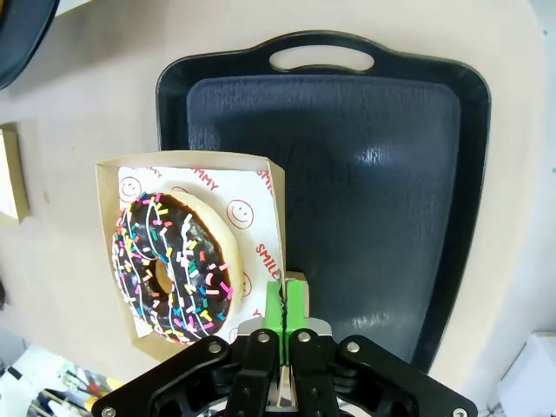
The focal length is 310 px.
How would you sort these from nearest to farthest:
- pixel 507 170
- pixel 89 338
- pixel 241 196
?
pixel 241 196 → pixel 507 170 → pixel 89 338

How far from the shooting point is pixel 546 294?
1.117 metres

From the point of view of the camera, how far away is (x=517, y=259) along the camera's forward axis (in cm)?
27.2

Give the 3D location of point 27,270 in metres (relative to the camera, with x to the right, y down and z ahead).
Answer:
(-0.440, 0.097, 0.421)

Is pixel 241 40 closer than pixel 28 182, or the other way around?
pixel 241 40

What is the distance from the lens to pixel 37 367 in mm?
616

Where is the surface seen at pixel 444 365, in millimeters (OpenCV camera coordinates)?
(214, 194, 336)

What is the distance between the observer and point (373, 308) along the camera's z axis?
31.7 centimetres

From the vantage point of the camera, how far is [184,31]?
0.254m

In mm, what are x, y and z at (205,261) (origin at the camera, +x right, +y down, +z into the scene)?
(-35, 23, 149)

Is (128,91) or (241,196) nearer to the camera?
(241,196)

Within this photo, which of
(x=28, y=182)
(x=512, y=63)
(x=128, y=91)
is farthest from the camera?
(x=28, y=182)

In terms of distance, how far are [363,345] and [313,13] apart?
0.839ft

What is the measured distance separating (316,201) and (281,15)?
17.2 cm

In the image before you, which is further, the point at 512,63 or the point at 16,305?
the point at 16,305

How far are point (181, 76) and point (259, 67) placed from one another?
0.071 m

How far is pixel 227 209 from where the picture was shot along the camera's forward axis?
0.160 metres

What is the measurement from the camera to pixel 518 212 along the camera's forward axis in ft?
0.839

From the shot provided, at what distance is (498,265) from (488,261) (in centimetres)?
1.6

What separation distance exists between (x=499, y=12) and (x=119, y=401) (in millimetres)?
366

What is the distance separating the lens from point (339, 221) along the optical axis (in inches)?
11.36

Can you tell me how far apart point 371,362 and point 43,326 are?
65.1 cm

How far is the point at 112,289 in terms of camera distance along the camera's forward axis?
1.257 ft
